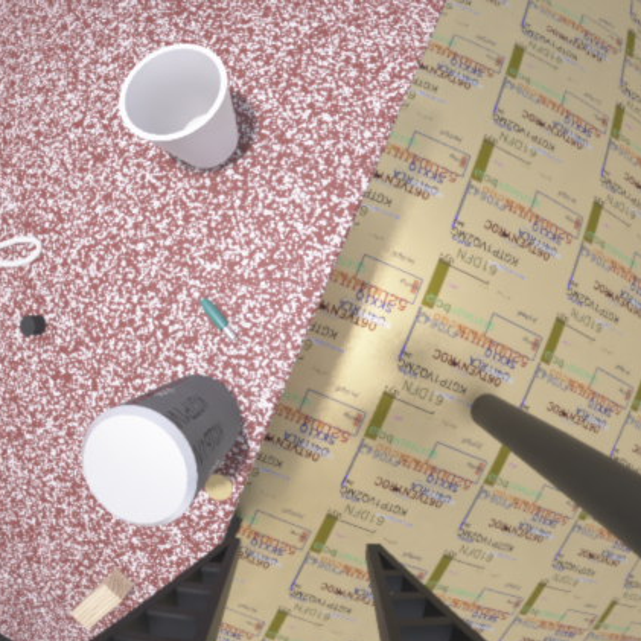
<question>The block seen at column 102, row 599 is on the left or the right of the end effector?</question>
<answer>Left</answer>
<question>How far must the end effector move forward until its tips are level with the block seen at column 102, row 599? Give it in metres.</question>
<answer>0.180 m</answer>
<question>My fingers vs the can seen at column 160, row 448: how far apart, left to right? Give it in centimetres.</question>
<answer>Left by 7.1 cm</answer>
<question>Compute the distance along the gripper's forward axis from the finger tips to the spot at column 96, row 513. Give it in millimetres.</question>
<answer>211 mm</answer>
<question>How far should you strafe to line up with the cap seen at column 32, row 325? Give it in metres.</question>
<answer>Left by 0.220 m</answer>
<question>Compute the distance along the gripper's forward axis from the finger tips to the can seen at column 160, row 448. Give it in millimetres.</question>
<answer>86 mm</answer>
